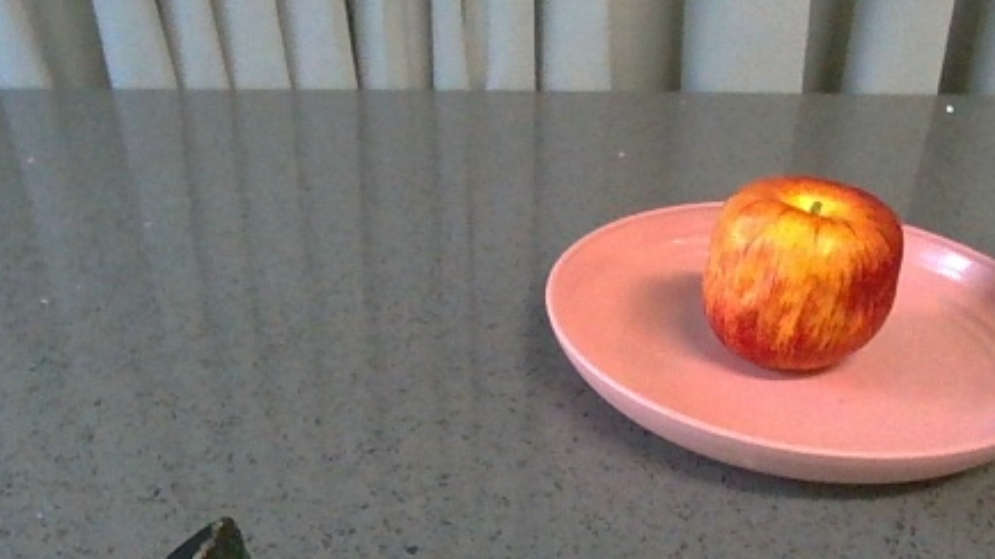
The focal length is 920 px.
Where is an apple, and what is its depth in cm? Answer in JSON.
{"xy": [801, 273], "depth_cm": 30.6}
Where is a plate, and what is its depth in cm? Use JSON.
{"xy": [970, 369], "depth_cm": 34.4}
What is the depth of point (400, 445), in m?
0.311
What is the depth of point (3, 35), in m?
0.705
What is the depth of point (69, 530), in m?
0.274
